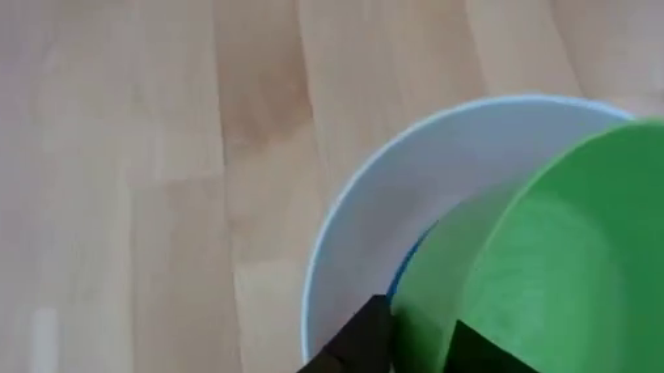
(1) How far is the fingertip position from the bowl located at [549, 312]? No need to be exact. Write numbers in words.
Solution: forty-seven millimetres
